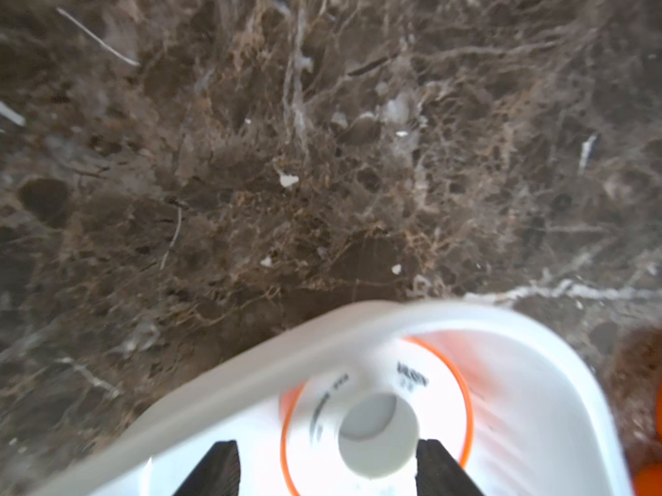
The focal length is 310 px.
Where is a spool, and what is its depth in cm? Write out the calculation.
Pixel: (358, 416)
Endpoints: (288, 488), (469, 400)
Size in the image = √((469 - 288)² + (488 - 400)²) = 201 px
Real size ≈ 7.2 cm
Distance = focal length × real size / size in the image = 310 × 7.2 / 201 = 11.1 cm
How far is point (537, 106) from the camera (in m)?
0.14
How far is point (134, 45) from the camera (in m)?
0.11
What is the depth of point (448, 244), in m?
0.14
